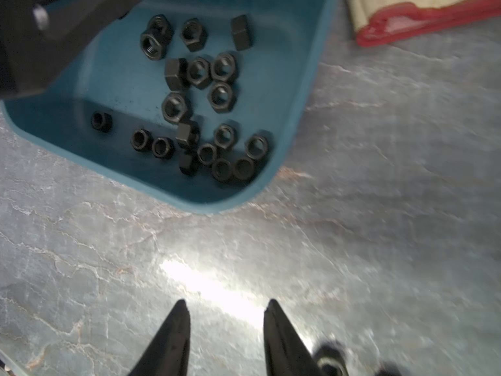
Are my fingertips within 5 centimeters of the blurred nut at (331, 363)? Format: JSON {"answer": false}
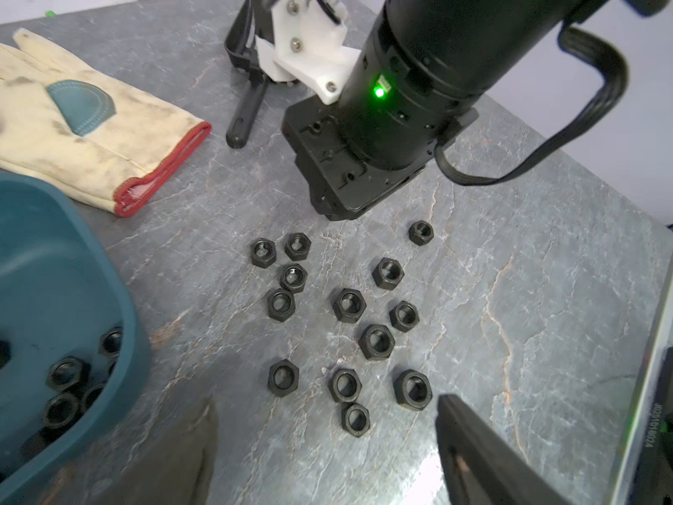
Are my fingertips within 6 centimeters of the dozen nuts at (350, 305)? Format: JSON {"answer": false}
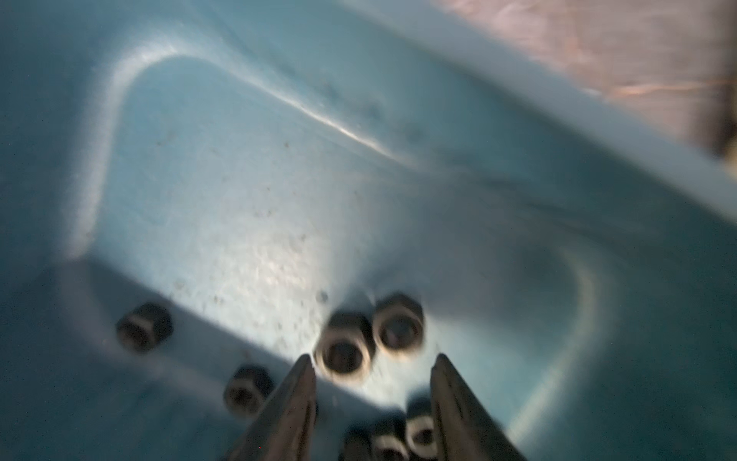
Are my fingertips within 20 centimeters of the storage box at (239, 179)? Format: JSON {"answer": true}
